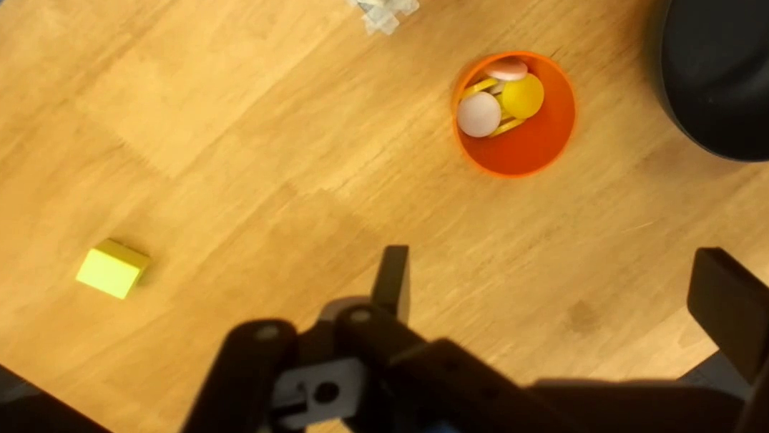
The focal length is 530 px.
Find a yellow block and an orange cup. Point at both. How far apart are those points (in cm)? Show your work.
Yellow block: at (114, 265), depth ≈ 38.2 cm
Orange cup: at (515, 154), depth ≈ 34.7 cm
Difference across the image ≈ 29.7 cm
Depth difference = 38.2 - 34.7 = 3.5 cm
Total distance = √(difference across the image² + depth difference²) = √(29.7² + 3.5²) = 29.9 cm
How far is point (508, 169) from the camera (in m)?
0.334
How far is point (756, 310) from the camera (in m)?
0.127
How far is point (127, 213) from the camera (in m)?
0.396
